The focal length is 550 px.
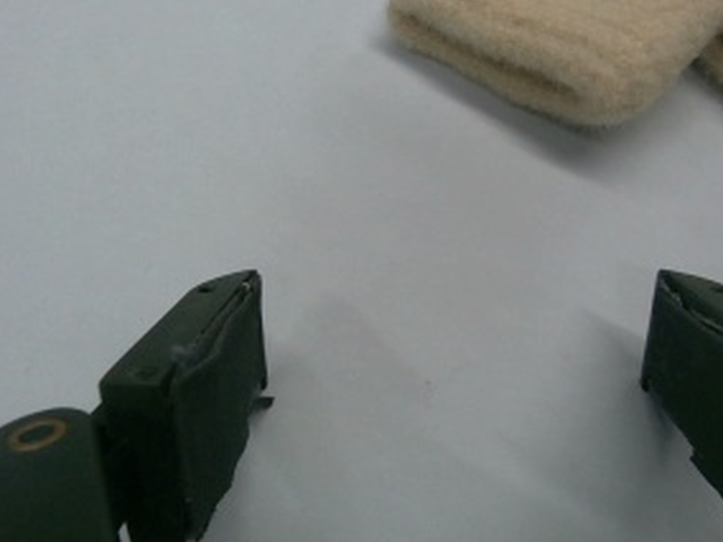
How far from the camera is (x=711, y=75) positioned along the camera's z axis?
136 mm

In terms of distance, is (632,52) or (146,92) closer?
(632,52)

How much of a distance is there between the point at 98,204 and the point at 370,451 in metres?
0.085

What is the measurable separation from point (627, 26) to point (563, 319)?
66mm

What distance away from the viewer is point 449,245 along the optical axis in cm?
11.8

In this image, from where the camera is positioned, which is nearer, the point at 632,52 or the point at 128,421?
the point at 128,421

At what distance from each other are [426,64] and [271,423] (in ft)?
0.328

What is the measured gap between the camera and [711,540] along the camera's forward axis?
86 mm

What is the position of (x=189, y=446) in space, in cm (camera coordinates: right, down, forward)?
(-2.0, 2.1, 6.7)

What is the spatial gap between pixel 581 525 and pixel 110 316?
0.098 metres

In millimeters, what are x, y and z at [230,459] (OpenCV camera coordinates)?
(-18, 26, 78)

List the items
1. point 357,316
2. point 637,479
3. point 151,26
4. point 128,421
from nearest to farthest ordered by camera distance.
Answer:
point 128,421 < point 637,479 < point 357,316 < point 151,26

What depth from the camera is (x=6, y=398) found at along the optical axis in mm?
110

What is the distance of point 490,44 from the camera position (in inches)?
5.02

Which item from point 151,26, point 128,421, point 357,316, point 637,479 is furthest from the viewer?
point 151,26

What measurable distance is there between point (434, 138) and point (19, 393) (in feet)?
0.336

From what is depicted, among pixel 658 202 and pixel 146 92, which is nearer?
pixel 658 202

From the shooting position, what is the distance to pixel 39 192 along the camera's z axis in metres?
0.136

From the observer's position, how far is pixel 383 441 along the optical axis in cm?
9.9

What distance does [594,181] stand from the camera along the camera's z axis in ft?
0.406

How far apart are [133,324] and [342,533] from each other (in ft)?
0.194

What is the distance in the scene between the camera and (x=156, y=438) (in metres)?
0.065

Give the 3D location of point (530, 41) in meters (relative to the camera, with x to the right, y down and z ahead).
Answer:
(0.038, -0.052, 0.122)
